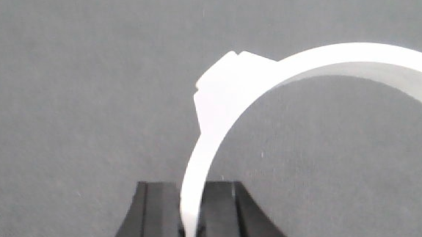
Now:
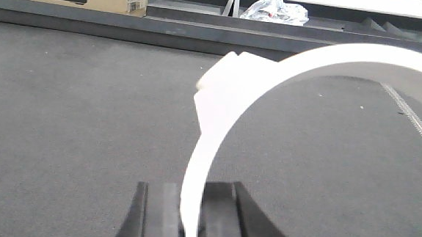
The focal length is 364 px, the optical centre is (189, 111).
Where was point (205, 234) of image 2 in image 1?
moved
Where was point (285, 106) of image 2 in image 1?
[327, 1]
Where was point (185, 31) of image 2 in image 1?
out of view
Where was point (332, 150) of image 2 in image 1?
hidden
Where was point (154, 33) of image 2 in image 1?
out of view
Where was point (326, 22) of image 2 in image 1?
out of view
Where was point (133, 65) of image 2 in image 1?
out of view
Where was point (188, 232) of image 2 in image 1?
moved
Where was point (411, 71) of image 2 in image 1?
moved
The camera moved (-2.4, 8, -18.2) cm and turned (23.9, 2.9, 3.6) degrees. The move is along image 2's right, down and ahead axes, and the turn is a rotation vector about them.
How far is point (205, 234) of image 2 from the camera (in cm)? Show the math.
Match in image 1: it moved, so can't triangulate
Estimated depth ≈ 9.0 cm
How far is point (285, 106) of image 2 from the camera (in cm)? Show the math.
Match in image 1: (327, 1)
Lens distortion: small
Corrected for the turn = (327, 1) rotated by (-23.9, -2.9, -3.6) degrees = (299, 149)
Parallax in y = 149 - 106 = 43 px
Pixels from centre = 149 - 111 = 38 px
Depth = (focal length × move down - pixels from centre × move ahead) / parallax = (364 × 8 - 38 × (-18.2)) / 43 = (2912 - (-691.6)) / 43 = 3603.6 / 43 = 83.8 cm
